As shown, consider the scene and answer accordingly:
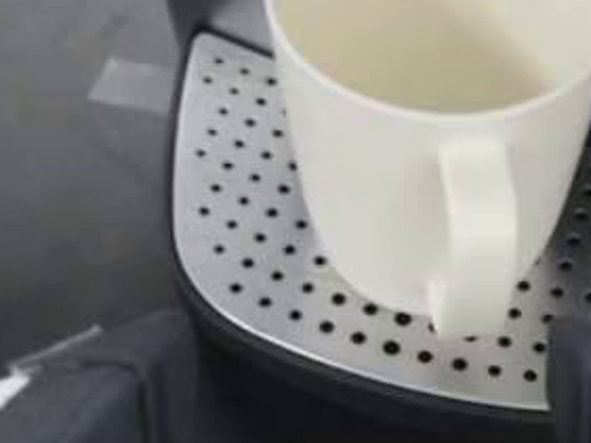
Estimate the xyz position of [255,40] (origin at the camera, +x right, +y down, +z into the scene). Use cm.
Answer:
(-1.2, -5.5, 41.6)

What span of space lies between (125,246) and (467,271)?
150mm

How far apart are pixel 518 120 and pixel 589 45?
40mm

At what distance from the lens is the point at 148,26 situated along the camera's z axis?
0.469 m

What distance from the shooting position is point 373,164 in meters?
0.300

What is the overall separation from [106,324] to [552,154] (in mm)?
152

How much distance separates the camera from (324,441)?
364 millimetres

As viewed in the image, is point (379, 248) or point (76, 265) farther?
point (76, 265)

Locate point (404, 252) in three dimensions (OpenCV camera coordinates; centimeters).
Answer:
(2.7, 0.8, 32.7)

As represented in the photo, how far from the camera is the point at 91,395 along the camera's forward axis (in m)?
0.097

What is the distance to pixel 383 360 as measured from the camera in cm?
34.4

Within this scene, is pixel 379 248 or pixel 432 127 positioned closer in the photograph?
pixel 432 127

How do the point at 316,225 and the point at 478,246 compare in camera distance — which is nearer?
the point at 478,246

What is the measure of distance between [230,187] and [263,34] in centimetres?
5.7

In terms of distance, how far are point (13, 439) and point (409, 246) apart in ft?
0.794

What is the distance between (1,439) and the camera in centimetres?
8.6

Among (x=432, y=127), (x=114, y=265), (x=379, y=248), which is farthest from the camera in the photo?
(x=114, y=265)

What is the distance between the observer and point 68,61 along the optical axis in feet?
1.507

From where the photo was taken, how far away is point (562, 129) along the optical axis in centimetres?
29.6

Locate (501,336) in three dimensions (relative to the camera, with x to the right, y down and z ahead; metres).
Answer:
(0.054, 0.030, 0.349)

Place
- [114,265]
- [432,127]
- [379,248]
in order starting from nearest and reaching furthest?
1. [432,127]
2. [379,248]
3. [114,265]

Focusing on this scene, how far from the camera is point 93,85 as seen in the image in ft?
1.484
